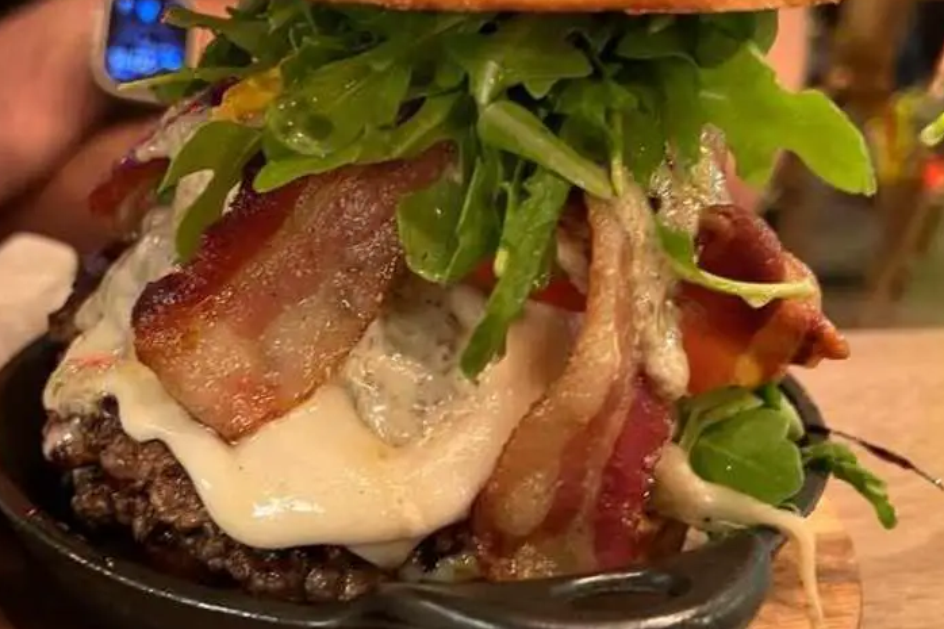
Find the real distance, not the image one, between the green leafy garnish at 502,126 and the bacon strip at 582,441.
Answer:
0.046 metres.
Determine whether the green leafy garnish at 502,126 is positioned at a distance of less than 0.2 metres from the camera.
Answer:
No.
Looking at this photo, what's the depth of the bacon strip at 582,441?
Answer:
0.305 metres.
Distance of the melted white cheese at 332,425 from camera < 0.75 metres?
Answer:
Yes.
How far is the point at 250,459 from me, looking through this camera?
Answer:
0.307 metres.
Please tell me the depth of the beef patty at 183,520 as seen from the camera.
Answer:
0.308 metres.
